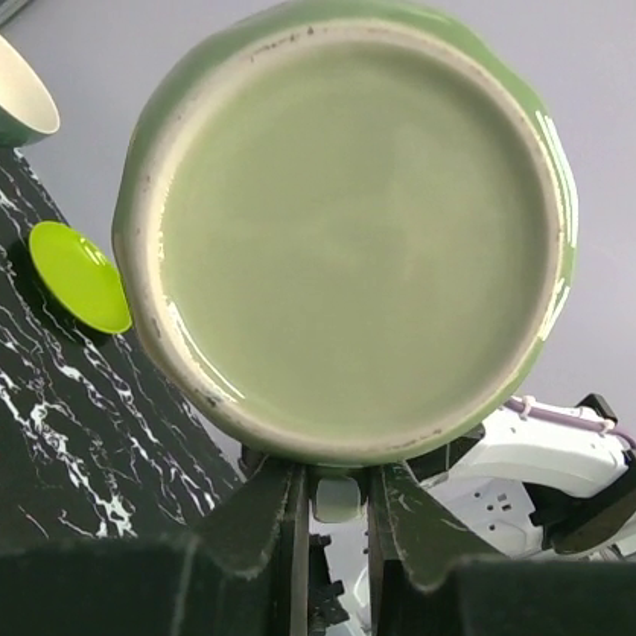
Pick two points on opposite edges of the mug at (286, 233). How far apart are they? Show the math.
Physical size ~ 7.5 cm
Endpoints: (113, 233), (575, 233)
Size in the image = 575 - 113 = 462 px
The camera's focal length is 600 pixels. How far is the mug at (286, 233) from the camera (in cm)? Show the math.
Depth = focal length * physical size / size in the image = 600 * 7.5 / 462 = 9.7 cm
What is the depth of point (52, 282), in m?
0.637
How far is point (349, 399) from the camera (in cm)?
10.4
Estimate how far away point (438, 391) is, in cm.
10.3
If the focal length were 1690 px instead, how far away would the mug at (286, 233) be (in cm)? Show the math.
Depth = focal length * physical size / size in the image = 1690 * 7.5 / 462 = 27.4 cm
